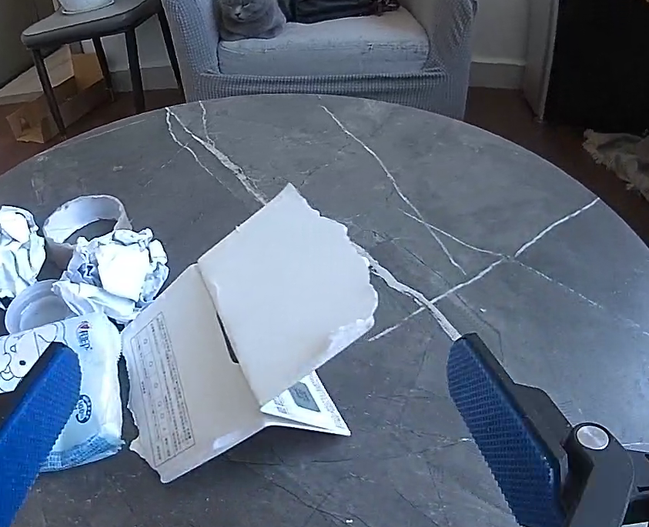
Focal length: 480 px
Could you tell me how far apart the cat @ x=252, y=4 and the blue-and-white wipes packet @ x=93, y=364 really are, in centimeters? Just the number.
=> 93.1
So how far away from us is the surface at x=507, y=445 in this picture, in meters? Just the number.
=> 0.086
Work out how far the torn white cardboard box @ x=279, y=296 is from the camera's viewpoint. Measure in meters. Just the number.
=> 0.148
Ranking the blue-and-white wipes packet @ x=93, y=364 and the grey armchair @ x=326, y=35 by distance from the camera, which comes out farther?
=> grey armchair
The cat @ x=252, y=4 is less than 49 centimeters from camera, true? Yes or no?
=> No
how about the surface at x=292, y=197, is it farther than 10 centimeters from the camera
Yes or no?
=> Yes
